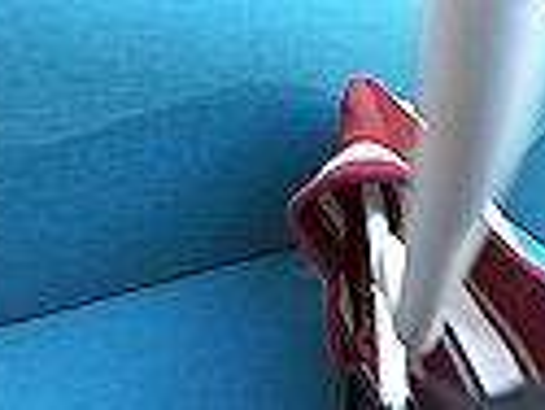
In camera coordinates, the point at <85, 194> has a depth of 30.8 cm.
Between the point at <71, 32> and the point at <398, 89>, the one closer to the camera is the point at <71, 32>.
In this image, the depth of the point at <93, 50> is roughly 25.1 cm.
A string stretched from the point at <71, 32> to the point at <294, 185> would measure 24.0 cm.
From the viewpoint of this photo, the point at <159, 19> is 26.0 cm away.
